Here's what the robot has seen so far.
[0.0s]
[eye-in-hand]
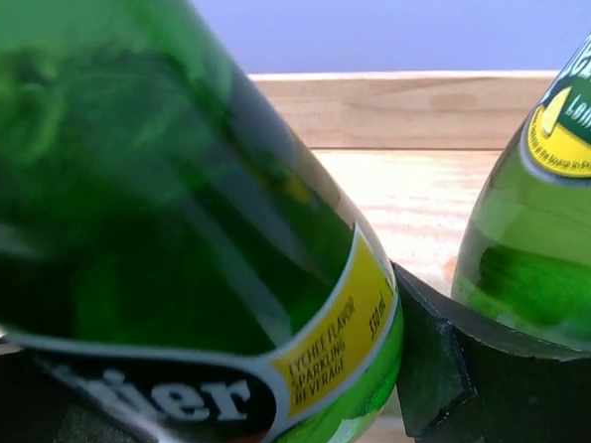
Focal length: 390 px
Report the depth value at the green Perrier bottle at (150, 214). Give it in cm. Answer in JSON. {"estimate_cm": 6.1}
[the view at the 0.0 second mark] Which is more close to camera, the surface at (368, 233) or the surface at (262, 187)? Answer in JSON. {"estimate": "surface at (262, 187)"}
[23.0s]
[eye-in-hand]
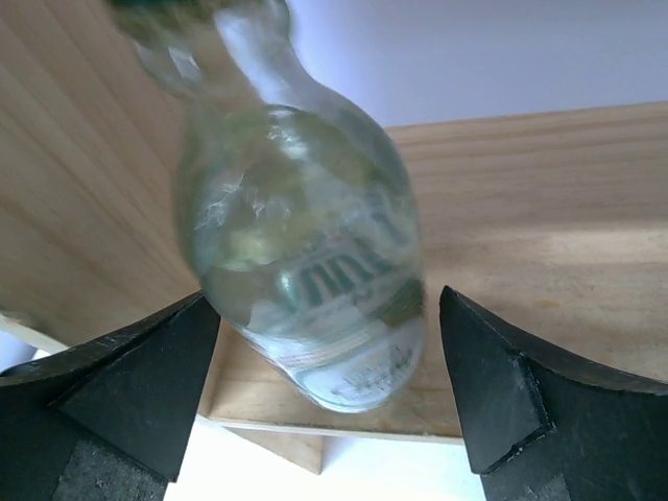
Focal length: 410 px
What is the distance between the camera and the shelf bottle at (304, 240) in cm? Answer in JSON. {"estimate_cm": 9.4}
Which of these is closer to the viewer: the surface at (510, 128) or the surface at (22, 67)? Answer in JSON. {"estimate": "surface at (22, 67)"}
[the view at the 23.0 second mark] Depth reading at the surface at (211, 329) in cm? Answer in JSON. {"estimate_cm": 13.9}
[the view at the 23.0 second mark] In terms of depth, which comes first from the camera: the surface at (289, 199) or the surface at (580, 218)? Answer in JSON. {"estimate": "surface at (289, 199)"}
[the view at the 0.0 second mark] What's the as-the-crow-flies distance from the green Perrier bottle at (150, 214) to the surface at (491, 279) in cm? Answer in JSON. {"estimate_cm": 11.0}
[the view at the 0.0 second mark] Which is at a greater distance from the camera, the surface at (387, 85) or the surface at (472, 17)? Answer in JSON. {"estimate": "surface at (472, 17)"}
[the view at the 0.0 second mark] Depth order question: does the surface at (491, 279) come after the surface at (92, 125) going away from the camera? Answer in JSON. {"estimate": true}
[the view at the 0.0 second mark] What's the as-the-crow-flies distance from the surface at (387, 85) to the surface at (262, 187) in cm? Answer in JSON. {"estimate_cm": 21.1}
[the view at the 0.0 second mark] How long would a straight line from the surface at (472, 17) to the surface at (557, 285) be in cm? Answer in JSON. {"estimate_cm": 28.6}
